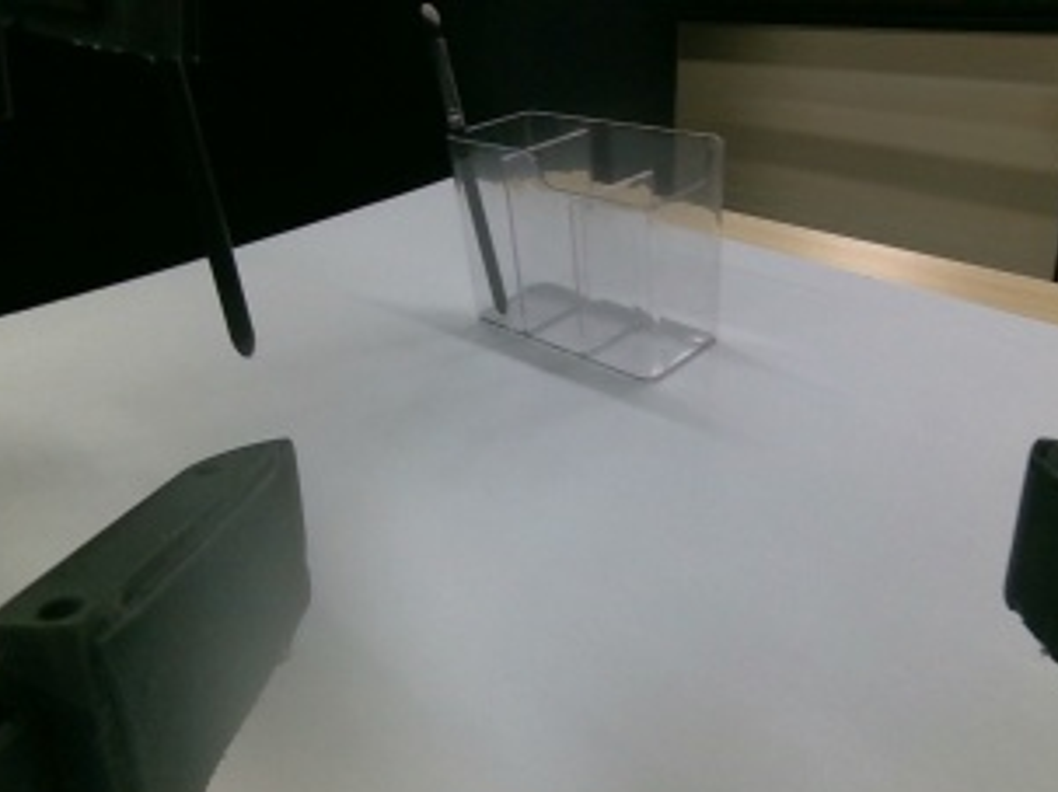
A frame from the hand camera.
How wide is the organizer, so I know how far to open the claw? Roughly is fine. Answer: Somewhere near 13 cm.
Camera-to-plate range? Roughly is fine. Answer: I don't see a plate.
